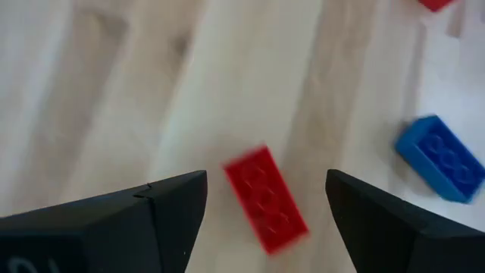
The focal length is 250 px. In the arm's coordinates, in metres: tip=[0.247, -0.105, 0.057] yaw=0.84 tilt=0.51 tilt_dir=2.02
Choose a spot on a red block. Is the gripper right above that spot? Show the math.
Red block: pixel (265, 199)
Spot straight below the gripper: (246, 178)
Error right in the picture: about 0.013 m
Error up in the picture: about -0.013 m
Picture right, in the arm's axes = (cos(yaw), sin(yaw)) = (cos(0.84), sin(0.84)) = (0.667, 0.745)
Picture up, in the arm's axes = (-sin(yaw), cos(yaw)) = (-0.745, 0.667)
Move = error right * picture right + error up * picture up = 0.013 * (0.667, 0.745) + (-0.013) * (-0.745, 0.667) = (0.018, 0.001) m
Goal = tip + move = (0.247, -0.105) + (0.018, 0.001) = (0.265, -0.104) m
Distance to move = sqrt(0.018^2 + 0.001^2) = 0.018 m
Lined up (within 0.02 m)? 0.018 < 0.02, so yes
